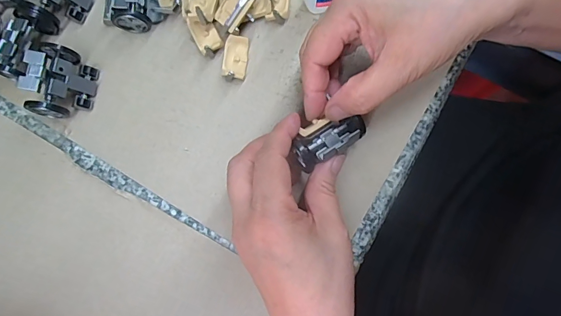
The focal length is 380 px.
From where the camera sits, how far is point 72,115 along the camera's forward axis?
0.283 meters

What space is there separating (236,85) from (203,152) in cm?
5.6

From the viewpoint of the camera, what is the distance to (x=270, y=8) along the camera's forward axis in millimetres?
285

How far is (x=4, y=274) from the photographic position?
26.4 centimetres

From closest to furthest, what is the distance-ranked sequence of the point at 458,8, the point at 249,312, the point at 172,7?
the point at 458,8
the point at 249,312
the point at 172,7

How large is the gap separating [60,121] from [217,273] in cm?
16.1

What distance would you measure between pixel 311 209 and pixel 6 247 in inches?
8.52

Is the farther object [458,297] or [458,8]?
[458,297]

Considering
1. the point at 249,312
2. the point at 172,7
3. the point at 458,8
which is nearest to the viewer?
the point at 458,8

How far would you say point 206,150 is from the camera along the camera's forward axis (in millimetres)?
278

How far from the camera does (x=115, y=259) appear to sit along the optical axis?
0.877ft

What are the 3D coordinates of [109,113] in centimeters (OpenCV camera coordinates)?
(-12.7, -3.3, 28.4)

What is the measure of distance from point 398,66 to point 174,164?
165mm

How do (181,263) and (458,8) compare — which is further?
(181,263)

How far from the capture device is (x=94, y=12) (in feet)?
0.981

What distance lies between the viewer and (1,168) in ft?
0.912

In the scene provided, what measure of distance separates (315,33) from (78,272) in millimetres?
224

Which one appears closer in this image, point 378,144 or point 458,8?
point 458,8

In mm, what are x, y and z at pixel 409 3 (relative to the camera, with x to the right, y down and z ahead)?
(67, -80, 199)

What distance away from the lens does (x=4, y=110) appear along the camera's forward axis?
0.286 metres

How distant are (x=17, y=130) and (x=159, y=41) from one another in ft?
0.404

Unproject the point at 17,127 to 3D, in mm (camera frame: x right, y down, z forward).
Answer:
(-194, -22, 283)

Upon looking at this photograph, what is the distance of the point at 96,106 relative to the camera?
0.284 m
